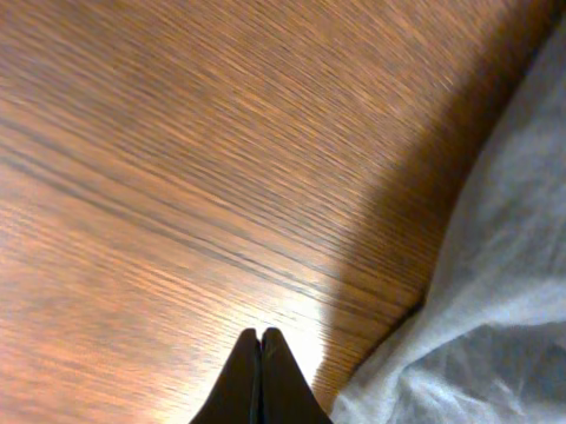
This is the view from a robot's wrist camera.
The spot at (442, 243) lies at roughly 7 in from the camera.
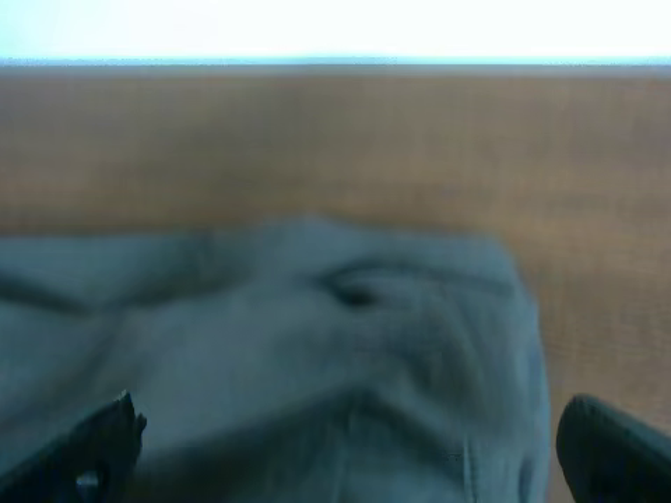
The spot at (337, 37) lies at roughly 13 in from the camera.
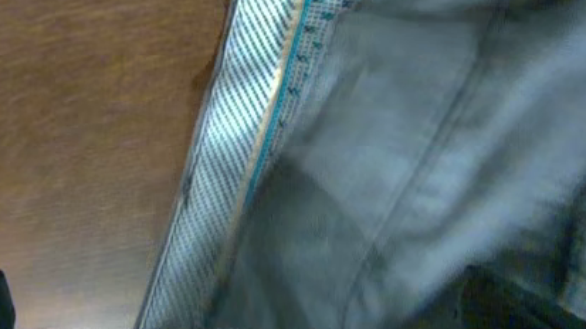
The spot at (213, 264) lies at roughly 6 in from the camera.
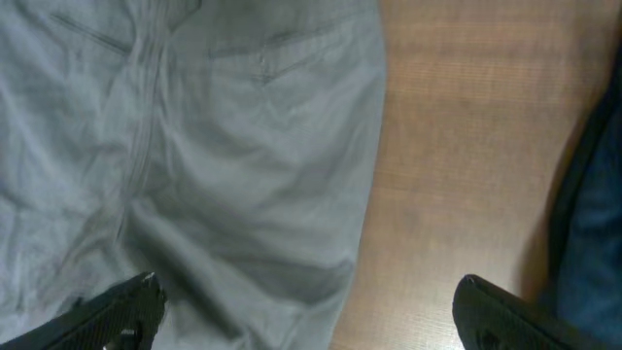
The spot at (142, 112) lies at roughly 14 in from the camera.
